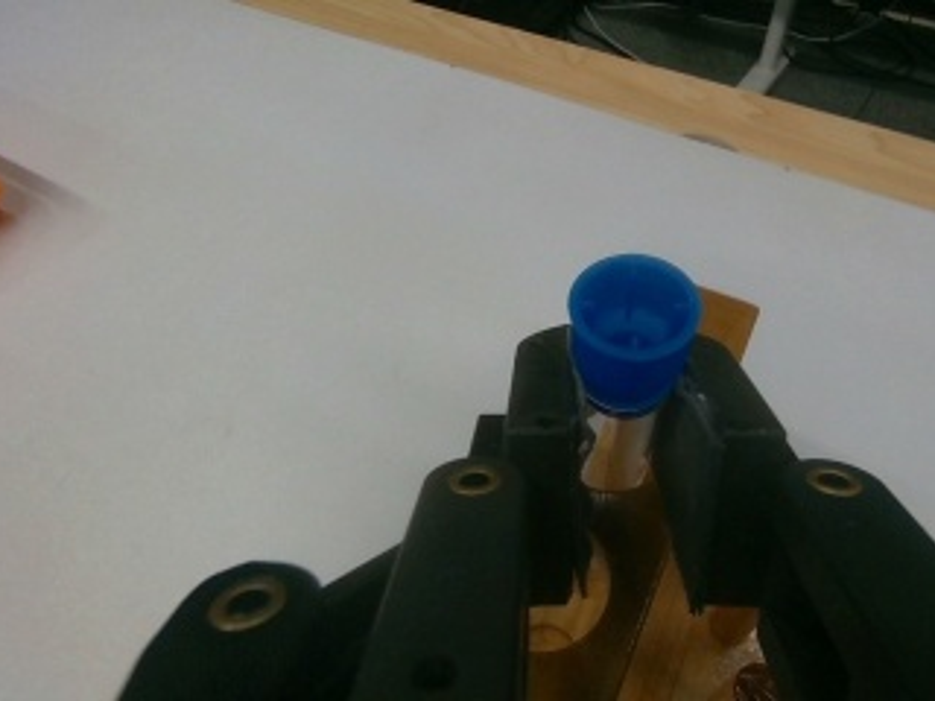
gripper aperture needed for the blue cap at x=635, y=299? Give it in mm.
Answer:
15
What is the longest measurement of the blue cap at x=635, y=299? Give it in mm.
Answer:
21
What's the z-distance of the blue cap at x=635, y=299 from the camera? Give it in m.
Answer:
0.083
